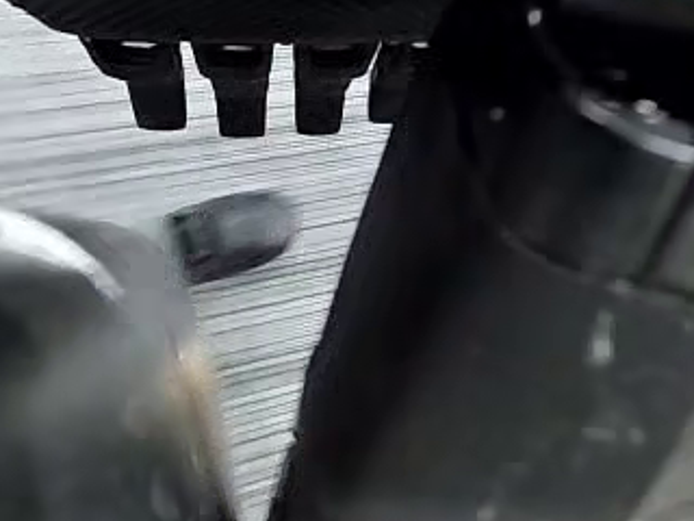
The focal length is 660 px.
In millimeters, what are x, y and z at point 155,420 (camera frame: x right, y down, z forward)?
(-42, 35, 145)

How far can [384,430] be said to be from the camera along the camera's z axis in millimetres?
65

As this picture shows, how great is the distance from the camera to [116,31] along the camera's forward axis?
0.087 metres

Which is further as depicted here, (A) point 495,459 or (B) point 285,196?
(B) point 285,196

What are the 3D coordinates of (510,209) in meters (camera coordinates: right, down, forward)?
(0.012, -0.004, 0.051)

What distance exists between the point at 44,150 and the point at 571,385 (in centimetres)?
58.2

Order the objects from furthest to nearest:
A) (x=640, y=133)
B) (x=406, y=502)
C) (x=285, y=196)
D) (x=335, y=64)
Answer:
(x=285, y=196) > (x=335, y=64) > (x=406, y=502) > (x=640, y=133)

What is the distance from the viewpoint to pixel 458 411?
6.0 centimetres

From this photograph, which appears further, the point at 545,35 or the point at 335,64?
the point at 335,64

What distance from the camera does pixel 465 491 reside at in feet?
0.214

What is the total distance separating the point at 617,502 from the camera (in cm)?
6.4

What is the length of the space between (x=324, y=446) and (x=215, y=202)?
0.521 meters

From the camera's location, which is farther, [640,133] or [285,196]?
[285,196]

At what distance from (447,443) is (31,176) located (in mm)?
572

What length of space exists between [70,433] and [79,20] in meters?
0.084

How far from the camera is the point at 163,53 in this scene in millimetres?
129

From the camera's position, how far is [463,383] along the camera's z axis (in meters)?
0.059

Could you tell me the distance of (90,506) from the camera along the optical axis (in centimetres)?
12.3

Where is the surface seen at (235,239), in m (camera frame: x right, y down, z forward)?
(-0.100, -0.018, 0.578)

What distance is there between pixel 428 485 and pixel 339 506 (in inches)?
0.48

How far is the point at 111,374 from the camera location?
148 millimetres

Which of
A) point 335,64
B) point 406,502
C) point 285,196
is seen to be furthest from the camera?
point 285,196
